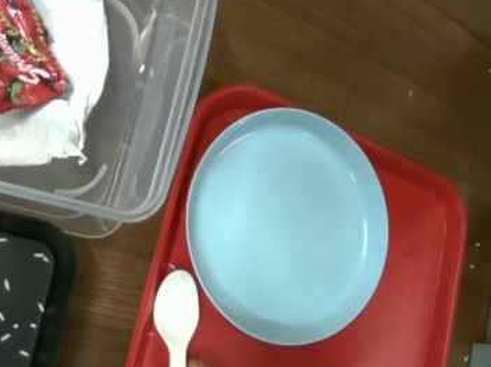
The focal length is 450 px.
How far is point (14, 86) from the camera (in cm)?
27.0
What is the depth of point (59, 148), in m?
0.271
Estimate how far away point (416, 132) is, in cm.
45.0
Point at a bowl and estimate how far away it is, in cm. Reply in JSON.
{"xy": [288, 214], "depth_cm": 37.2}
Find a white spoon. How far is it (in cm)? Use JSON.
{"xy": [177, 305], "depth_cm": 32.0}
